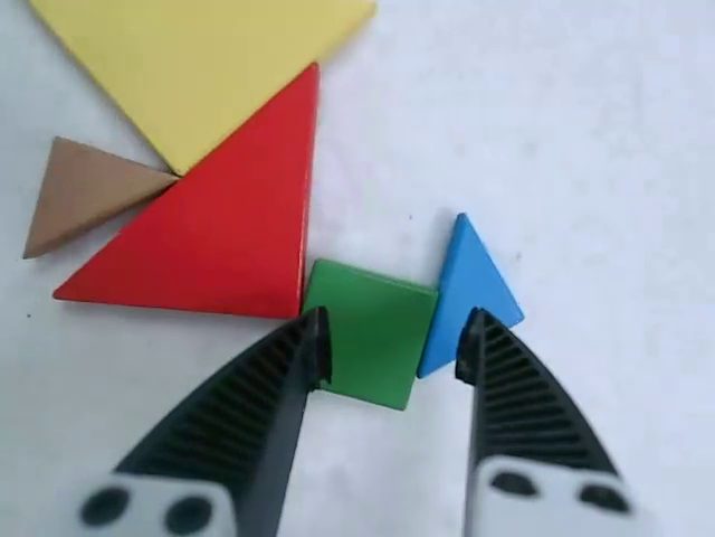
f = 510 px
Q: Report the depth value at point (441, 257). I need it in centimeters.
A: Maybe 14.1 cm.
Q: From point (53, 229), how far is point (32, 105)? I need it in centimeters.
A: It comes to 3.7 cm.
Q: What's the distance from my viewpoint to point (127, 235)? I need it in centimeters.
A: The depth is 13.4 cm.
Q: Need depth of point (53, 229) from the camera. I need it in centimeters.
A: Roughly 13.3 cm from the viewpoint.
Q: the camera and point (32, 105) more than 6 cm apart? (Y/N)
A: Y
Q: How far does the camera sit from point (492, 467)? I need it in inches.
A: Maybe 3.1 in.
